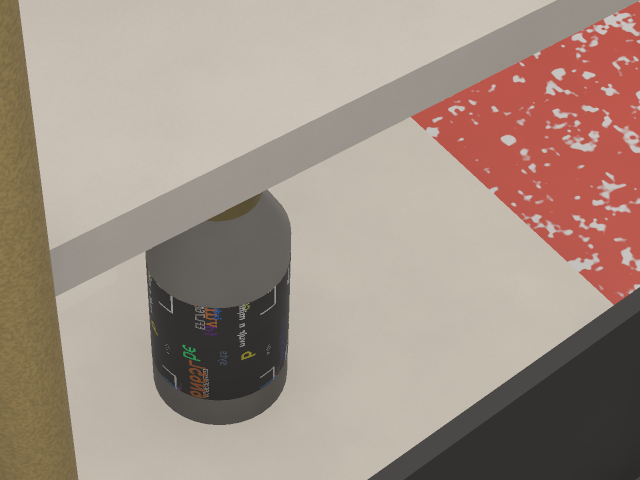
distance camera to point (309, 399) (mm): 642
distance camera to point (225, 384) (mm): 615
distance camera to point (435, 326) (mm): 667
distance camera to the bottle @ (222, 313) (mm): 586
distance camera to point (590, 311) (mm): 675
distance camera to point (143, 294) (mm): 673
